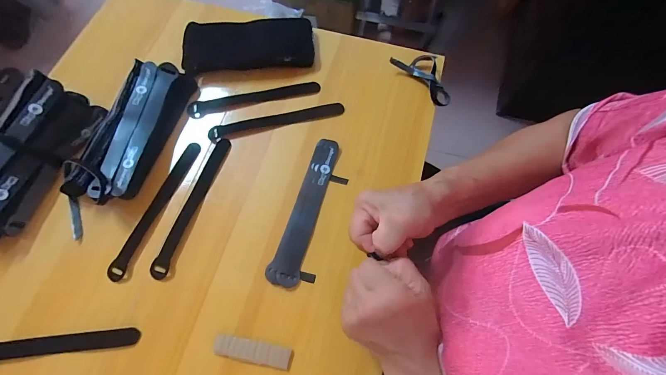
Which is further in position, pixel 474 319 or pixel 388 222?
pixel 388 222

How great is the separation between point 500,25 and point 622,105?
976 mm

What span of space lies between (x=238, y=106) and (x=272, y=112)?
0.174ft

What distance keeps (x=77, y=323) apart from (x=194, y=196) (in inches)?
7.49

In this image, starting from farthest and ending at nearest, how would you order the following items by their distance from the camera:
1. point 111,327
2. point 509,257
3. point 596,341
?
point 111,327 > point 509,257 > point 596,341

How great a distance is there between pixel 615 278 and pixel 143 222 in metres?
0.47

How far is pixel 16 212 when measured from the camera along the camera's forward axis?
395 mm

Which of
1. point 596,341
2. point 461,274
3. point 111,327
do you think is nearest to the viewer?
point 596,341

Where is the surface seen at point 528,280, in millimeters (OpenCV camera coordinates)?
(143, 67, 226)

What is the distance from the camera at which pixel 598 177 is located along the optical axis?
0.23 m

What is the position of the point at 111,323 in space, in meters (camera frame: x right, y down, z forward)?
(-0.253, 0.155, 0.354)

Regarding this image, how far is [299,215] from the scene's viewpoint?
1.316ft

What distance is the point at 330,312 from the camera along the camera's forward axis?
14.29 inches

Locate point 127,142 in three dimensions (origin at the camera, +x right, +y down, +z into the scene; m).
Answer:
(-0.267, -0.058, 0.403)

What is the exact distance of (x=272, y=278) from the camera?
1.219ft

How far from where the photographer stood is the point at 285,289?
368 millimetres

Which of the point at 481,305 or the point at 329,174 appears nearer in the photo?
the point at 481,305

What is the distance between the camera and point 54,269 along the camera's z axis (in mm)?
376

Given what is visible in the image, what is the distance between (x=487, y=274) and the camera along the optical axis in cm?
25.0

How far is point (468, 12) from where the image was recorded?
1.04 metres

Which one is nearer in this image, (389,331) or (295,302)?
(389,331)

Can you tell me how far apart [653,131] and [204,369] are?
17.68 inches

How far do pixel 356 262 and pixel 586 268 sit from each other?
0.23 metres
